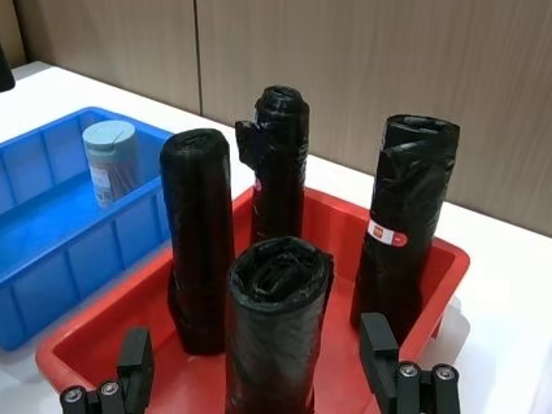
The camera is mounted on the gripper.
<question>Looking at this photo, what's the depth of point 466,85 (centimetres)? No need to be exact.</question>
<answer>Close to 48 centimetres.</answer>
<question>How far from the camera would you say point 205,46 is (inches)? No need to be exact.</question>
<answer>25 inches from the camera.</answer>
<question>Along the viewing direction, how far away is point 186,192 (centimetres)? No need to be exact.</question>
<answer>Close to 29 centimetres.</answer>
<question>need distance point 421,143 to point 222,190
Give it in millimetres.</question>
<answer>~122 millimetres</answer>
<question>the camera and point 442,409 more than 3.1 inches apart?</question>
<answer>Yes</answer>
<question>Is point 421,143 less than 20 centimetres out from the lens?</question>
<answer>No</answer>
